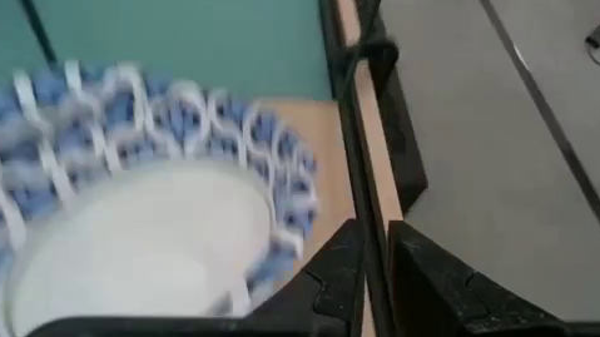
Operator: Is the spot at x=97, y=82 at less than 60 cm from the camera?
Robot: yes
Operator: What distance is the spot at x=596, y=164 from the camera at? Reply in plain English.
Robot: Its depth is about 168.7 cm.
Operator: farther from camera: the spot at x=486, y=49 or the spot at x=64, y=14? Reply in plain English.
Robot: Farther: the spot at x=486, y=49
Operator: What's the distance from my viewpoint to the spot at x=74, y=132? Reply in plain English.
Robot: The depth is 24.0 cm.
